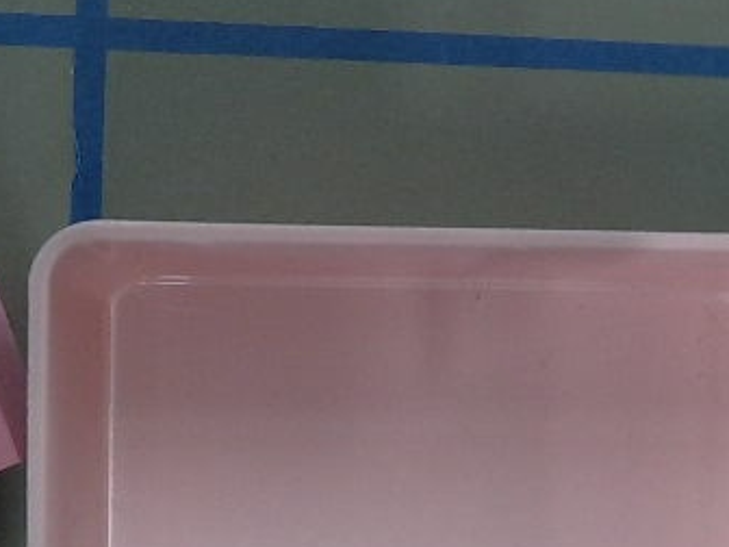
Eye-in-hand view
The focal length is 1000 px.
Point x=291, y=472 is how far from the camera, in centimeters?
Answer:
33 centimeters
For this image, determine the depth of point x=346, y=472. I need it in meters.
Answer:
0.33 meters
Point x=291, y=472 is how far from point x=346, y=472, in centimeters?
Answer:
2 centimeters
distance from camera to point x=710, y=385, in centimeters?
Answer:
35 centimeters
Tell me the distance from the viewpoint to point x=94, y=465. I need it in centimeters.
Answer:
31 centimeters
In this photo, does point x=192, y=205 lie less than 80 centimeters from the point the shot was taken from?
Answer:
Yes
